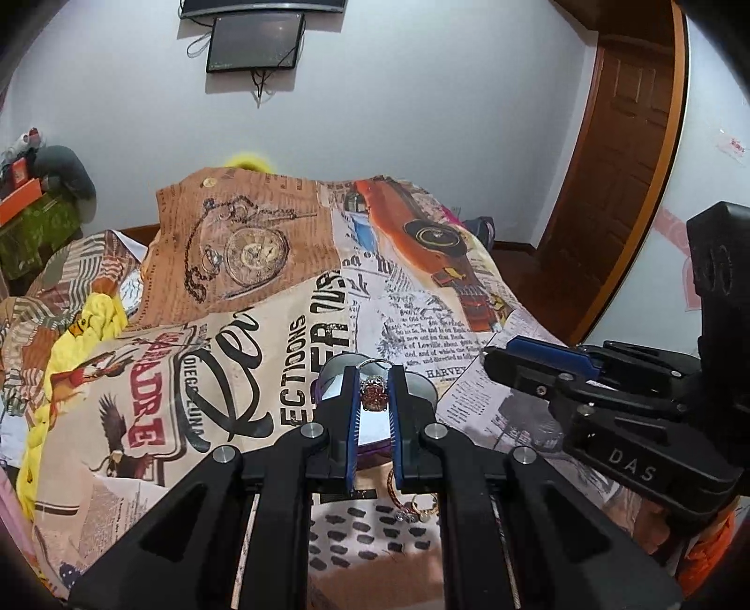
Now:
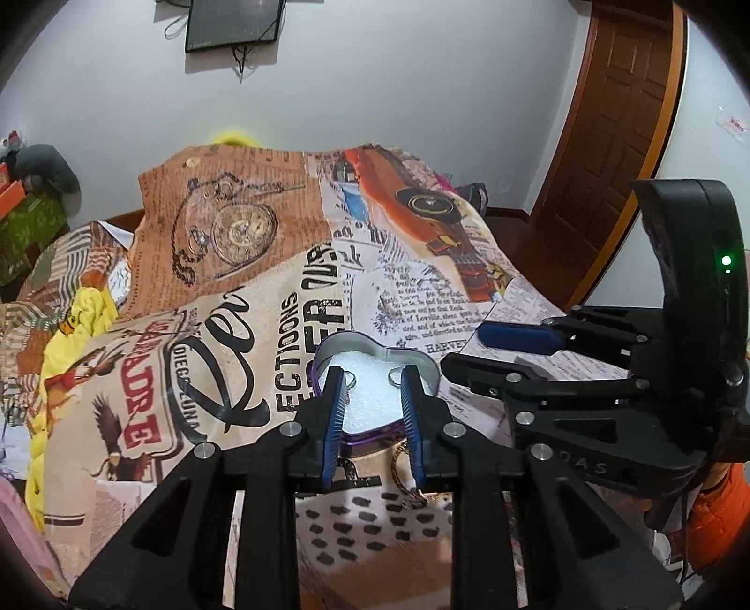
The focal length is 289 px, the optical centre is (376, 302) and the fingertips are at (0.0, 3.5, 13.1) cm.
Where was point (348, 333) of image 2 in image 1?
[353, 355]
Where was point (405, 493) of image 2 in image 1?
[399, 507]
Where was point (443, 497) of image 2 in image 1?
[436, 512]
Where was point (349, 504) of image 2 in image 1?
[344, 514]
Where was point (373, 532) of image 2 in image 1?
[366, 542]
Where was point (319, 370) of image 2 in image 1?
[323, 388]
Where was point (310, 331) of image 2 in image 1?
[316, 352]
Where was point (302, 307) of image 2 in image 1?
[310, 329]
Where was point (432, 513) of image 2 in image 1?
[424, 527]
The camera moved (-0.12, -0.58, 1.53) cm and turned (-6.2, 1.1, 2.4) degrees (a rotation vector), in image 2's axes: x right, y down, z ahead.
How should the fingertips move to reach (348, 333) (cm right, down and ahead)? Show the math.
Match in image 1: (353, 355)
Lens distortion: small
With the camera's turn undone = (353, 355) rotated by (6.2, -1.1, -2.4) degrees = (349, 324)
Shift in y = 324 - 333 = -9 px, too small to triangulate
Estimated depth: about 24.3 cm
Right of the camera = (x - centre x) * depth / focal length = (348 - 376) * 24.3 / 289 = -2.4 cm
Down from the camera = (y - centre y) * depth / focal length = (333 - 302) * 24.3 / 289 = 2.6 cm
From the fingertips = (right, down, depth) - fingertips = (-2.4, 2.6, 24.3) - (0.0, 3.5, 13.1) = (-2.4, -0.9, 11.2) cm
Between the fingers? no
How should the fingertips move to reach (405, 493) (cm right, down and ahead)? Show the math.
Match in image 1: (399, 507)
Lens distortion: too large to triangulate
Estimated depth: about 16.5 cm
Right of the camera: about 2.0 cm
Down from the camera: about 13.0 cm
From the fingertips = (right, down, depth) - fingertips = (2.0, 13.0, 16.5) - (0.0, 3.5, 13.1) = (2.0, 9.5, 3.4) cm
Between the fingers? no
